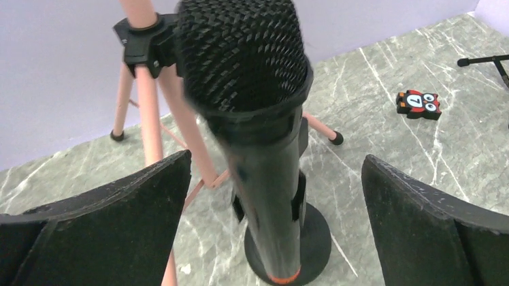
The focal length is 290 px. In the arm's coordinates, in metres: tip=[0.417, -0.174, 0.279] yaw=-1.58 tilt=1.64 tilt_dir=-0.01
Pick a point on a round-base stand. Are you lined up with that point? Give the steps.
Round-base stand: at (320, 238)
Spot straight below the gripper: (275, 158)
Gap right in the image ≈ 0.041 m
Gap up in the image ≈ 0.058 m (measured in the arm's xy plane; from this camera angle, the point appears below the landing spot)
Image right, in the arm's axes = (cos(yaw), sin(yaw)) = (cos(-1.58), sin(-1.58)) = (-0.009, -1.000)
Image up, in the arm's axes = (-sin(yaw), cos(yaw)) = (1.000, -0.009)
Move = gap right × image right + gap up × image up = 0.041 × (-0.009, -1.000) + 0.058 × (1.000, -0.009) = (0.058, -0.042) m
Goal = tip + move = (0.417, -0.174) + (0.058, -0.042) = (0.475, -0.216) m
Length of the move = √(0.058² + (-0.042)²) = 0.072 m
Lined up (within 0.02 m)? 0.072 ≥ 0.02, so no
